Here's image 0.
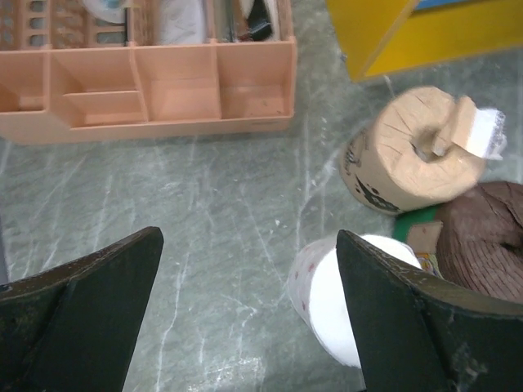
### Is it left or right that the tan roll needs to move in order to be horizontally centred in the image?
left

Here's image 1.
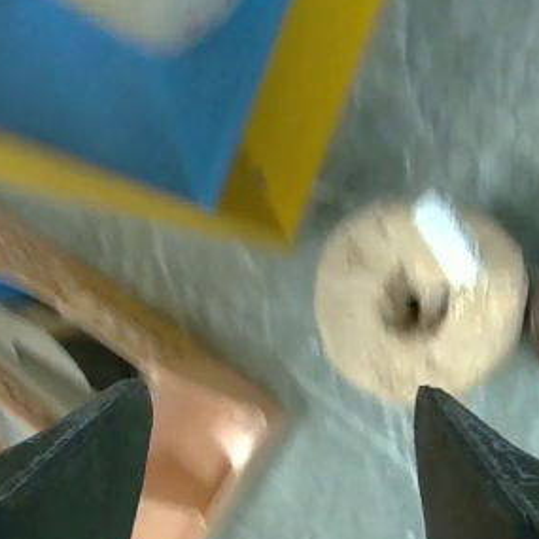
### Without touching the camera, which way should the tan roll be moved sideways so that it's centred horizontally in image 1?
left

